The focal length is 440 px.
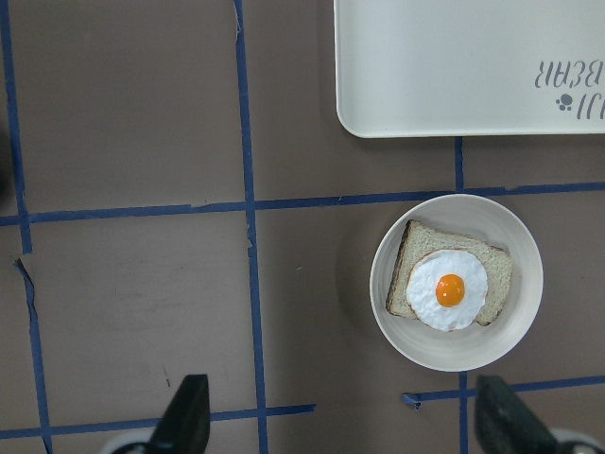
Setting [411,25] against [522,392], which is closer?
[411,25]

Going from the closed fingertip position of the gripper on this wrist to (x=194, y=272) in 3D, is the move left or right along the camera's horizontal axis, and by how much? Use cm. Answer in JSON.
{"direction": "left", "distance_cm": 13.5}

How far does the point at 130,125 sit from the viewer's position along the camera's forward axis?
0.466 metres

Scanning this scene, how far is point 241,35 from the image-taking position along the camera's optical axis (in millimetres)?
469

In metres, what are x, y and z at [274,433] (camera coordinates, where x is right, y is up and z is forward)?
(-0.035, -0.236, 0.506)

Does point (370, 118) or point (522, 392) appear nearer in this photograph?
point (370, 118)

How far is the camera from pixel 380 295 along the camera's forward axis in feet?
1.598

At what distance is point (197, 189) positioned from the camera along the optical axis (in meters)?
0.477

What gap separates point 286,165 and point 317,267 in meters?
0.119

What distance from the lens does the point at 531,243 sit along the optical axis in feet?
1.599

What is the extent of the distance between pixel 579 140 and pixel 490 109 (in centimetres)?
11.6

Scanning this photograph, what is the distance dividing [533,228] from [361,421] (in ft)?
0.996

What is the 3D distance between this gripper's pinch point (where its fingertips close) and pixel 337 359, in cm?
35.9

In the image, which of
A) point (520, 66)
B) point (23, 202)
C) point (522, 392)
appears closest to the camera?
point (23, 202)

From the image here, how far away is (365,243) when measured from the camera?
498 millimetres

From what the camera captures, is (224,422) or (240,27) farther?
(224,422)

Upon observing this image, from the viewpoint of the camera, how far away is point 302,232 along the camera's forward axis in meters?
0.491

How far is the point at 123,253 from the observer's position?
1.560ft

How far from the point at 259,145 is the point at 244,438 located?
33.4 centimetres

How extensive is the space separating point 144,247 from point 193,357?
13.5 cm

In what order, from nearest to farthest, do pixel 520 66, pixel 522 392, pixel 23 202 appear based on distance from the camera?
pixel 23 202 < pixel 520 66 < pixel 522 392

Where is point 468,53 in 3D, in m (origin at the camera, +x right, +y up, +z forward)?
(0.183, 0.196, 0.489)

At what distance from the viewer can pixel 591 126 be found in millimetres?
509

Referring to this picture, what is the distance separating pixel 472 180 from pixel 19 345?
1.754ft

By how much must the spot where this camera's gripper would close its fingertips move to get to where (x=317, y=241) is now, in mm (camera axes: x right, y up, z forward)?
(1, 43, 333)

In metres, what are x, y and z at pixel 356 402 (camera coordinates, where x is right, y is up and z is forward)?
(0.060, -0.203, 0.512)

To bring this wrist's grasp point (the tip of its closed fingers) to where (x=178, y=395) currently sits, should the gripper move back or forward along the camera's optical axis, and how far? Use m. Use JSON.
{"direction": "back", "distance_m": 0.030}
